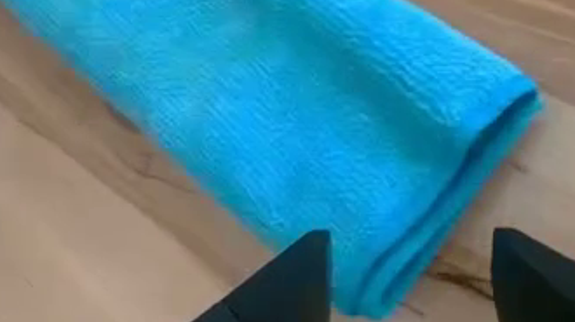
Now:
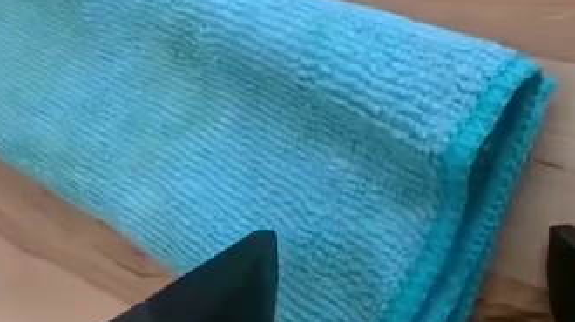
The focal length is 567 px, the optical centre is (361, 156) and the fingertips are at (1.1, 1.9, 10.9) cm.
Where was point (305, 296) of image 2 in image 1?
[304, 211]
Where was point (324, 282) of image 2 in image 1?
[322, 204]
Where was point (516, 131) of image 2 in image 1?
[505, 132]
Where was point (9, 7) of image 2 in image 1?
out of view
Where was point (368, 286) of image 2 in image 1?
[359, 213]
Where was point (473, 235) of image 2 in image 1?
[452, 199]
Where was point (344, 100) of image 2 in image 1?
[385, 70]
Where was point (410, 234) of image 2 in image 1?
[405, 182]
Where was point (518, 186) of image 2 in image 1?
[491, 178]
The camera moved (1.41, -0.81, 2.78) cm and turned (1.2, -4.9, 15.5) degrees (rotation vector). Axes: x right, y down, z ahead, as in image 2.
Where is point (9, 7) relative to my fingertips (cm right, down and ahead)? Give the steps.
In image 1: out of view, so can't triangulate
Estimated depth ≈ 18.4 cm
Right of the camera ≈ -11.6 cm
Down from the camera ≈ -4.9 cm
From the fingertips = (right, down, depth) - fingertips = (-11.6, -4.9, 18.4) - (1.1, 1.9, 10.9) = (-12.7, -6.8, 7.5) cm
Would the fingertips close on that exact spot? no
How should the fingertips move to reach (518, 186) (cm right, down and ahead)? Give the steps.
In image 1: (491, 178)
Lens distortion: small
With the camera's turn undone = (491, 178) rotated by (-1.2, 4.9, -15.5) degrees = (545, 147)
Shift in y = 147 - 186 = -39 px
Pixels from centre = 147 - 156 = -9 px
Depth = (focal length · move down - pixels from centre · move ahead) / shift = (567 · (-0.81) - (-9) · 2.78) / (-39) = (-459.27 - (-25.02)) / (-39) = -434.25 / (-39) = 11.1 cm
Right of the camera = (x - centre x) · depth / focal length = (518 - 361) · 11.1 / 567 = 3.1 cm
Down from the camera = (y - centre y) · depth / focal length = (186 - 156) · 11.1 / 567 = 0.6 cm
From the fingertips = (right, down, depth) - fingertips = (3.1, 0.6, 11.1) - (1.1, 1.9, 10.9) = (2.0, -1.3, 0.2) cm
Would the fingertips close on that exact spot? maybe
